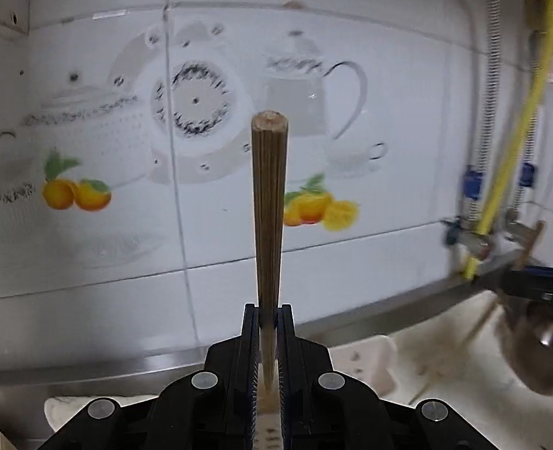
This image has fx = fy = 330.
If I'm looking through this camera, how far away is point x=398, y=280? In inches, please. Just the number. Answer: 18
Find the distance between point x=394, y=296 and the camera. In inches, please. Just the number. Answer: 18
Q: distance between point x=213, y=96 and point x=398, y=280? In inches, please. Just the number. Answer: 14
